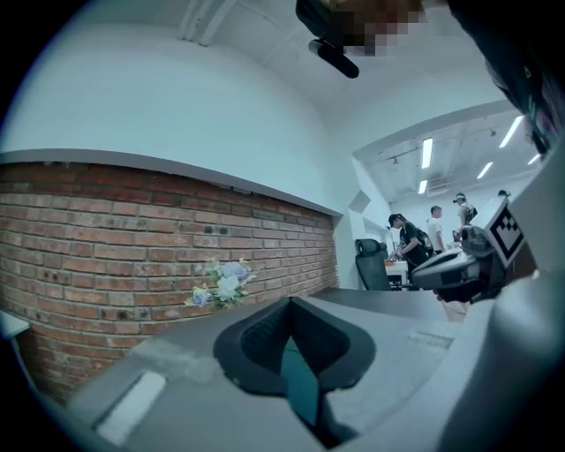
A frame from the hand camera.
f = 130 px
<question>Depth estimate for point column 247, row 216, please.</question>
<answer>0.695 metres</answer>
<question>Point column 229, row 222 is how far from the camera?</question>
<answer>0.623 metres</answer>
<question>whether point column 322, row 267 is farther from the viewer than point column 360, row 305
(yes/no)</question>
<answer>Yes</answer>
